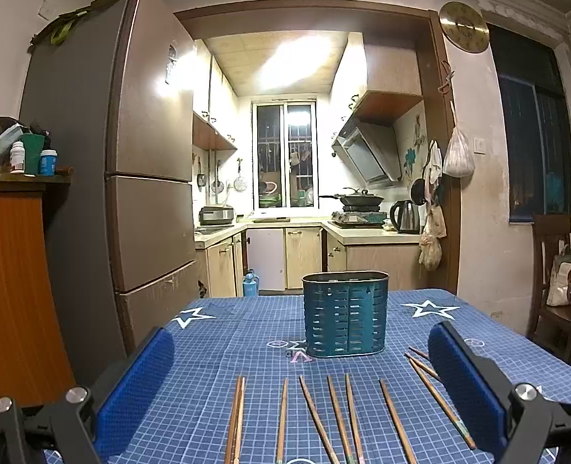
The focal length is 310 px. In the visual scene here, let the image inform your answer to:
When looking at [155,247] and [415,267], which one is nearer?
[155,247]

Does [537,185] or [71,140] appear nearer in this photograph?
[71,140]

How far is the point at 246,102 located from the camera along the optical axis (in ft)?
11.77

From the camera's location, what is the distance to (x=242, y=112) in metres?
3.58

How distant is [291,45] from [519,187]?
81.64 inches

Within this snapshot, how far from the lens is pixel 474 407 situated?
2.76 inches

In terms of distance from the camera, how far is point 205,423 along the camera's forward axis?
332 millimetres

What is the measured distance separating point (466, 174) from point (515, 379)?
1282mm

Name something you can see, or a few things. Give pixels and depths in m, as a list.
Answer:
- chair (540, 271): 1.366 m
- tall fridge (150, 192): 0.973 m
- teal perforated utensil holder (344, 314): 0.502 m

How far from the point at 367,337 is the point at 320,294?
0.12 metres

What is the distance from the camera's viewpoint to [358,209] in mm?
2364

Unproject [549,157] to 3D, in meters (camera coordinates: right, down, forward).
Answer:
(1.786, -0.534, 1.474)

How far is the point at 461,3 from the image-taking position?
124.6 centimetres

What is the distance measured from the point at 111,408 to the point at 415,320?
68.7 cm

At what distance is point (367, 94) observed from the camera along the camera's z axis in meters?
1.74

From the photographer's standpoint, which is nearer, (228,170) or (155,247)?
(155,247)

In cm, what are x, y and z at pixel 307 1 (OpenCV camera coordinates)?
(10.0, -127.8, 134.5)

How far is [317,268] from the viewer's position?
3216mm
